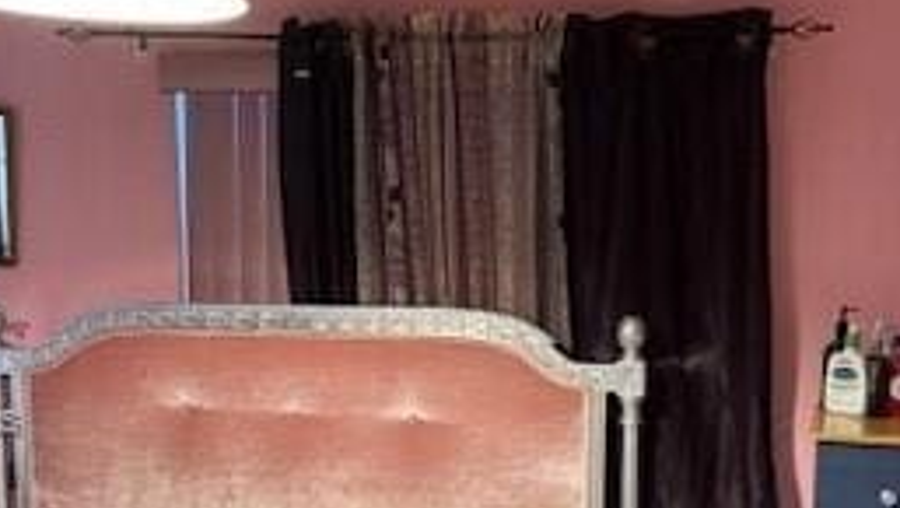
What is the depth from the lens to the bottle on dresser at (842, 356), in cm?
337.3
